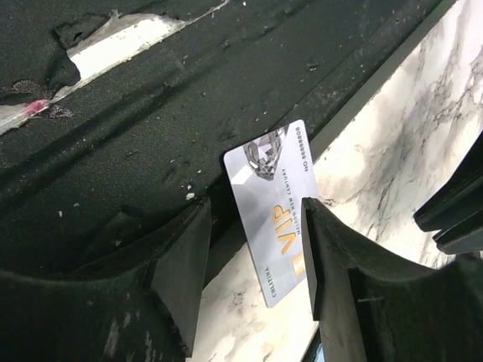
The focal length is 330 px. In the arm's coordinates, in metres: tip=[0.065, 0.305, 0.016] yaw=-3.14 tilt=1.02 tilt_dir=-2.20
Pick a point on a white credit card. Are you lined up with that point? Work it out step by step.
White credit card: at (271, 173)
Where the gripper would land if lowered straight down: (248, 204)
Offset right in the picture ~ 0.014 m
Offset up in the picture ~ 0.013 m
Picture right, in the arm's axes = (cos(yaw), sin(yaw)) = (cos(-3.14), sin(-3.14)) = (-1.000, -0.002)
Picture up, in the arm's axes = (-sin(yaw), cos(yaw)) = (0.002, -1.000)
Move = offset right * picture right + offset up * picture up = 0.014 * (-1.000, -0.002) + 0.013 * (0.002, -1.000) = (-0.014, -0.013) m
Target = tip + move = (0.065, 0.305) + (-0.014, -0.013) = (0.051, 0.292) m
Distance to move = sqrt((-0.014)**2 + (-0.013)**2) = 0.019 m
Lined up (within 0.02 m)? 0.019 < 0.02, so yes
